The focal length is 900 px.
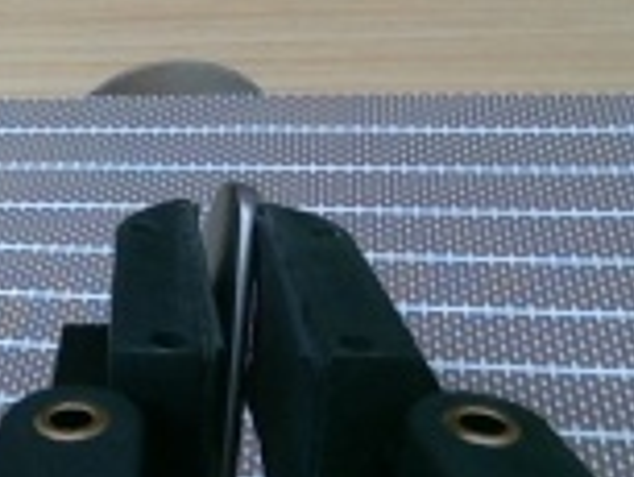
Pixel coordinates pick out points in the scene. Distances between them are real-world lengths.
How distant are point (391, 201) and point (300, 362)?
0.405 feet

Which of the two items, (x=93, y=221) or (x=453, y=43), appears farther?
(x=453, y=43)

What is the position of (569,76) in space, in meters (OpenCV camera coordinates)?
(0.059, -0.039, 0.230)

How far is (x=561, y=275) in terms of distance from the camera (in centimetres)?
18.7

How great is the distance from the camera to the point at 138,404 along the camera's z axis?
0.075 m

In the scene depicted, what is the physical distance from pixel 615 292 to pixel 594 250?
11 millimetres

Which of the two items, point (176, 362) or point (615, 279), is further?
point (615, 279)

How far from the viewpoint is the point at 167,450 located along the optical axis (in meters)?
0.077

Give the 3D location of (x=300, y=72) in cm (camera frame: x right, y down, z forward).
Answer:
(-0.5, -4.2, 23.2)

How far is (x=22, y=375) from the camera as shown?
0.167 meters

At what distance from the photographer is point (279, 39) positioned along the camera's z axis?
241mm

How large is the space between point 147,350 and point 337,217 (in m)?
0.124

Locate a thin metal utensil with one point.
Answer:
[225, 221]

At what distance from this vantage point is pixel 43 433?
6.7cm

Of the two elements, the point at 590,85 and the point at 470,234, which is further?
the point at 590,85

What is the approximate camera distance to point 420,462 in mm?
71

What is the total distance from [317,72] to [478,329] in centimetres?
8.5

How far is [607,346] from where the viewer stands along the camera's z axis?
176 millimetres
